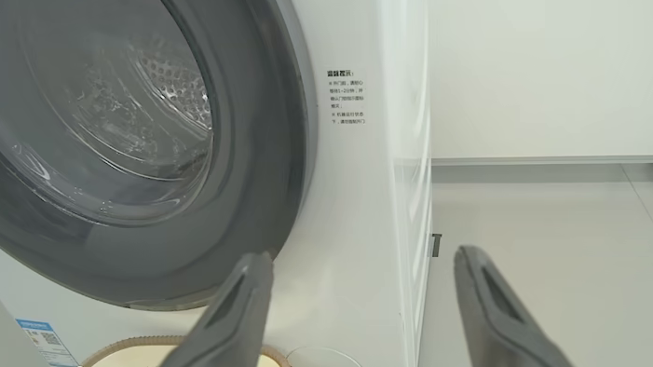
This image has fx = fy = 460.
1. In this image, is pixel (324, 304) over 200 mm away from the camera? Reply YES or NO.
YES.
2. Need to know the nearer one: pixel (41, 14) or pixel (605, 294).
Pixel (41, 14).
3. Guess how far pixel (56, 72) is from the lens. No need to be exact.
About 508 mm.
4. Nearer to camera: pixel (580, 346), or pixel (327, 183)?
Pixel (327, 183).
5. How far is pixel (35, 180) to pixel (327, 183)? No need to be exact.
About 340 mm.
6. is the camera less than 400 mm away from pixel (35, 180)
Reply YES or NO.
NO.
